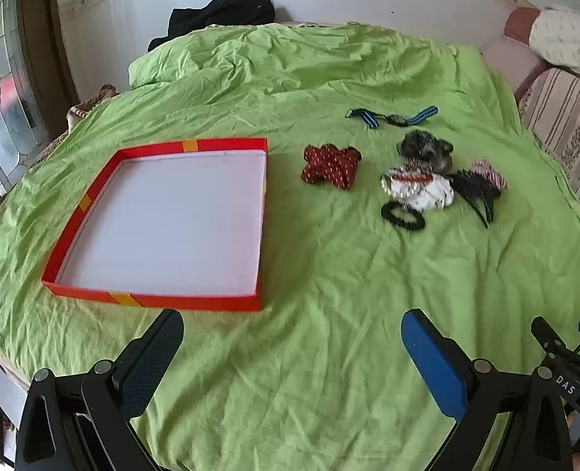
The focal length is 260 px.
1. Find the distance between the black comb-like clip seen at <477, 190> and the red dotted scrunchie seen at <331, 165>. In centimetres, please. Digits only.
22
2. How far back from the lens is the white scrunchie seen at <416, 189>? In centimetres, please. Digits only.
32
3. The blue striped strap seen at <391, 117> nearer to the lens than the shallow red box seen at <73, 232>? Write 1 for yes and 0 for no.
0
